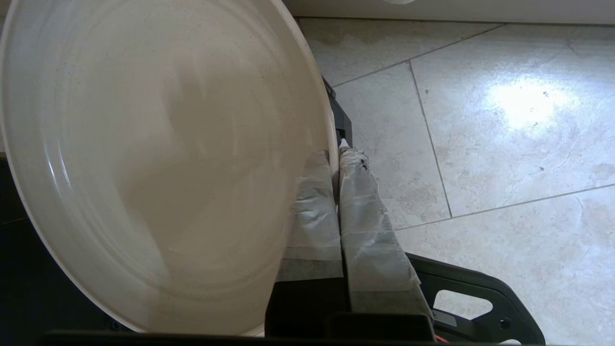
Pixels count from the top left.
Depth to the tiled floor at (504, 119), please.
Approximately 0.569 m.
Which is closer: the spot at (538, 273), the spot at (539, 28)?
The spot at (539, 28).
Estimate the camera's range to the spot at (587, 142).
Approximately 0.544 m.
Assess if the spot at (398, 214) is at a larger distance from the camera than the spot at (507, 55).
Yes.
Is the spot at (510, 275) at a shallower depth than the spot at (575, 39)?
No.
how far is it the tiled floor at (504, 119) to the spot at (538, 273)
Approximately 0.313 m.
